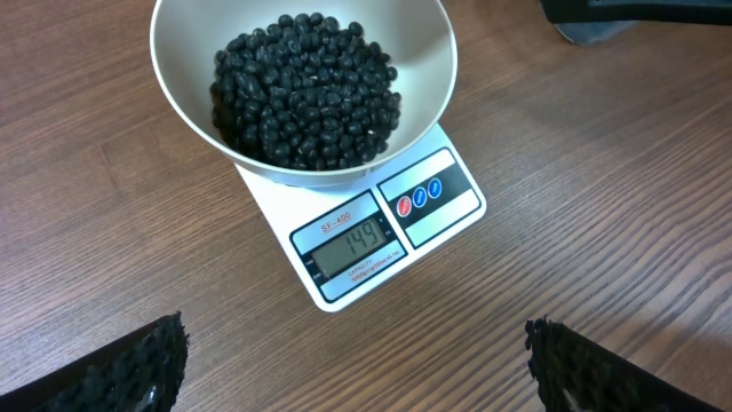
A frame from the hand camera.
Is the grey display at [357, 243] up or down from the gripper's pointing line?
Down
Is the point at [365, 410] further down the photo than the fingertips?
Yes
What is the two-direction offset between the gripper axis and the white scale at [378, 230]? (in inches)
Right 0.3 in, then down 2.4 in
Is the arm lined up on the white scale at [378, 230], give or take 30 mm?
No
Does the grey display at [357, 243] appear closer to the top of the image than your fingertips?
Yes
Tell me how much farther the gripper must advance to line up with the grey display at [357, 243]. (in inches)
6.1 in
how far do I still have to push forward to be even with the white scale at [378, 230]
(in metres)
0.163 m
